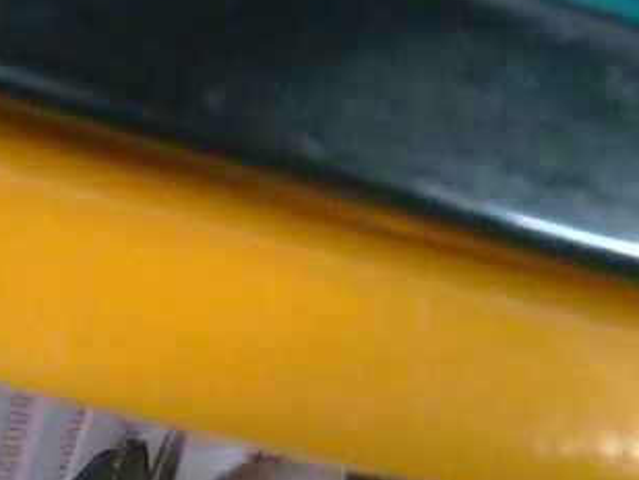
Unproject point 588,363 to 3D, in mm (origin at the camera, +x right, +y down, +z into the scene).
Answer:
(12, 5, 37)

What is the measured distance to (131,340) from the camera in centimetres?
3.4

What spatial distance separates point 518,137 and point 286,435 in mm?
16

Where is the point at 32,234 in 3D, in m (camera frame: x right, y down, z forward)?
(-0.012, 0.000, 0.033)

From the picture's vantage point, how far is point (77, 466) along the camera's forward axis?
0.317 feet

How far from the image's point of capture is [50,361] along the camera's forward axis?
0.034 metres

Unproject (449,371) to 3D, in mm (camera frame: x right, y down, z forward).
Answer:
(5, 6, 36)

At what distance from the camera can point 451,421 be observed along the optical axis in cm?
3.6

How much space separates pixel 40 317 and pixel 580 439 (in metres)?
0.024

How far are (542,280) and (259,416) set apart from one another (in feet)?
0.044

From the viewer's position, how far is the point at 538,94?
0.032 meters

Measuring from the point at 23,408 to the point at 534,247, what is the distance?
0.076 metres

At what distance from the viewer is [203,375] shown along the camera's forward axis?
0.035 metres

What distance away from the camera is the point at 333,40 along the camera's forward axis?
31 mm

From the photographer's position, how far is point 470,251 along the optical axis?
35mm

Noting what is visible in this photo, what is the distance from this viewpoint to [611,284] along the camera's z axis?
3.6cm
